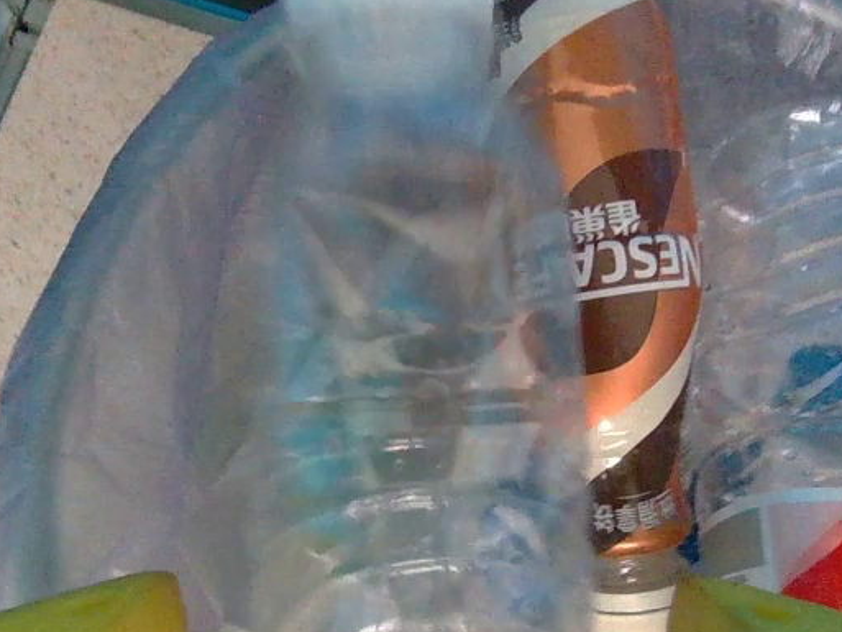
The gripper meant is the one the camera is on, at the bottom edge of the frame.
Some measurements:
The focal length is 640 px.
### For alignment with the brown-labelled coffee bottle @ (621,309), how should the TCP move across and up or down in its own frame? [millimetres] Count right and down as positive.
(44, -20)

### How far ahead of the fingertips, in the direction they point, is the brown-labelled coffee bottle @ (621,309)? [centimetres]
6.9

